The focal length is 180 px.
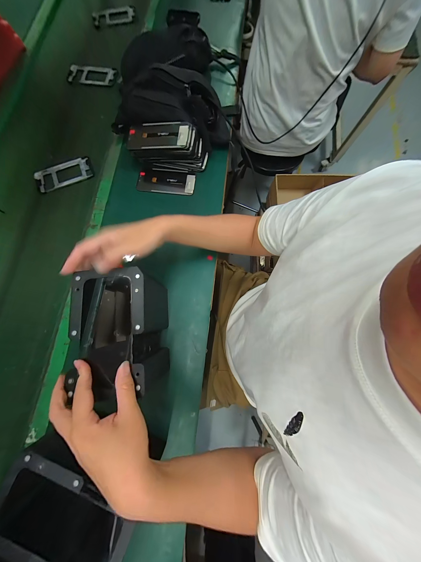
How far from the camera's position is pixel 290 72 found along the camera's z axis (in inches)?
23.21

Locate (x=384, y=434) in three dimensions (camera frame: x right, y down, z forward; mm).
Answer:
(128, 113, 133)

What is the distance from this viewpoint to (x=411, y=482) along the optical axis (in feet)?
0.406

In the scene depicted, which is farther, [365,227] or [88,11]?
[88,11]

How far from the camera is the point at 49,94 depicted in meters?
0.586

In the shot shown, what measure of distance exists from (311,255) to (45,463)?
0.463 metres

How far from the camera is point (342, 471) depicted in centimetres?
15.6

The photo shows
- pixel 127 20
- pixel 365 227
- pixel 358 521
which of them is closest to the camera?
pixel 358 521

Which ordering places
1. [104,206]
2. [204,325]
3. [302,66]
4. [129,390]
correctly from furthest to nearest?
1. [302,66]
2. [104,206]
3. [204,325]
4. [129,390]

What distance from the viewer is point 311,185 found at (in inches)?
29.11

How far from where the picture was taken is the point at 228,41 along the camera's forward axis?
72.7 cm

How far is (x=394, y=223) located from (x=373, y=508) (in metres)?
0.243

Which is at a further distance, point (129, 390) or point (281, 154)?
point (281, 154)

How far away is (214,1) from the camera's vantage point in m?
0.629

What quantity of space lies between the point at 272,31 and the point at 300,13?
7.0 centimetres

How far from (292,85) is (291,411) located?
930 mm

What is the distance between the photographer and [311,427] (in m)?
0.183

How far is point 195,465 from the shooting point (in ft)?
0.829

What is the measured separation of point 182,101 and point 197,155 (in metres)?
0.122

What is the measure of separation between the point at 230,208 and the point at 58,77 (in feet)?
3.013

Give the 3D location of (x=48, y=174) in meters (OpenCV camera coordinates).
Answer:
(-0.466, -0.306, 0.521)

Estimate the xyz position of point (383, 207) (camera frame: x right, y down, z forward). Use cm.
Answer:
(18.4, -7.8, 19.2)

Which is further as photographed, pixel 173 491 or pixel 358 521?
pixel 173 491
